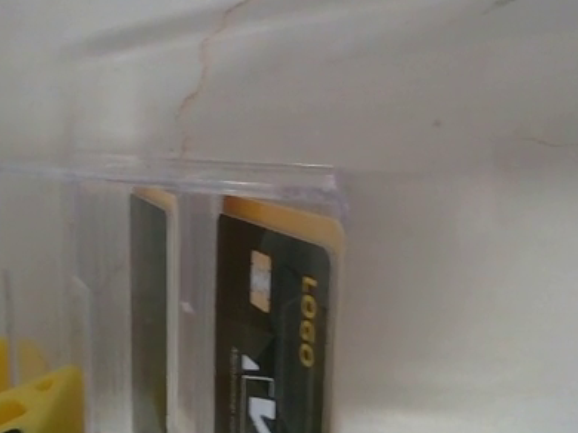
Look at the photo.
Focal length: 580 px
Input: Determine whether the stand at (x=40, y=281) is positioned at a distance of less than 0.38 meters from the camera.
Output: yes
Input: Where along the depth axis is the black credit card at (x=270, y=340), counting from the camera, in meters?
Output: approximately 0.111 meters
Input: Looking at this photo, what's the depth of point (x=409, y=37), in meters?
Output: approximately 0.147 meters
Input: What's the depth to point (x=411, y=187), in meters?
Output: approximately 0.150 meters
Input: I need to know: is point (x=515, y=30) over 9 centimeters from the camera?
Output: yes
